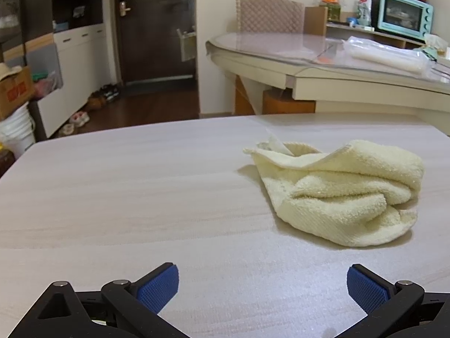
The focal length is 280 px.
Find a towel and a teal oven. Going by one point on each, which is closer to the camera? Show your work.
Towel: pixel (342, 196), depth ≈ 23.7 cm
Teal oven: pixel (397, 14), depth ≈ 136.2 cm
Comparison: 23.7 < 136.2
Answer: towel
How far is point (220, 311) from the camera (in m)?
0.17
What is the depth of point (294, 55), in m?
0.47
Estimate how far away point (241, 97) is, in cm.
107.7
